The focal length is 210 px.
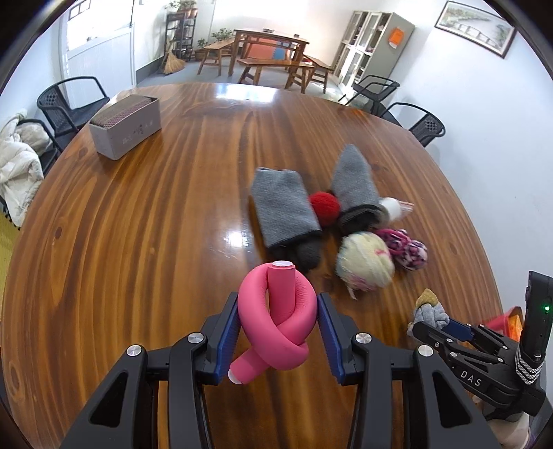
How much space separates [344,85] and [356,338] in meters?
3.947

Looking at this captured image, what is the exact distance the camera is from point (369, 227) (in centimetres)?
22.1

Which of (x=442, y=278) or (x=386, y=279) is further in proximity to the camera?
(x=442, y=278)

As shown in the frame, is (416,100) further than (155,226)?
Yes

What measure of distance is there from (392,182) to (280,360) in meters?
0.378

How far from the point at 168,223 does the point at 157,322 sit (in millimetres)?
101

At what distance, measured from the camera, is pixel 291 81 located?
216.9 centimetres

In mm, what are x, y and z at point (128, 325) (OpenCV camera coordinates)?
(-132, 73, 141)

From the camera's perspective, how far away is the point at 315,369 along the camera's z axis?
165mm

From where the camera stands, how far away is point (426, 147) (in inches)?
66.92

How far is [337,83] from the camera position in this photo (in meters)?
2.959

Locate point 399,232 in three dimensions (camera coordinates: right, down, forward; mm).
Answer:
(148, -12, 234)

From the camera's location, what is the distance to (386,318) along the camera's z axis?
20.9 centimetres

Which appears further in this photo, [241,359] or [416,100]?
[416,100]

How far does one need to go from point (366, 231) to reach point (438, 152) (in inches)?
86.43

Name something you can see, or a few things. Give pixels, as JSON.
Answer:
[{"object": "pink foam knot", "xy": [276, 318]}]

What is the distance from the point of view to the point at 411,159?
449 mm

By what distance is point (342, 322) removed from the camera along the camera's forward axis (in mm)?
88
